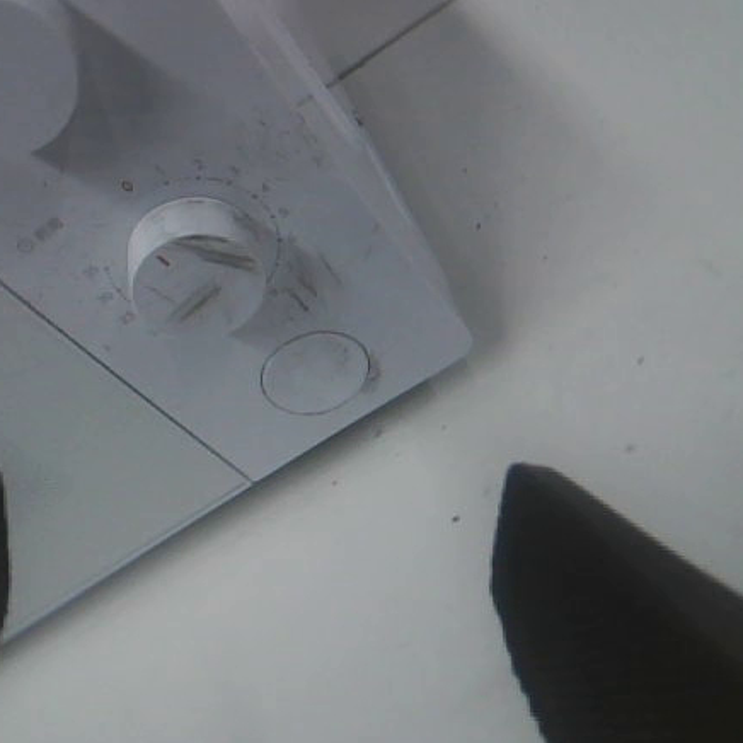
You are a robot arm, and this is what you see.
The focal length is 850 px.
Determine whether the round button at x=319, y=370 is narrower than 0.7 in. Answer: No
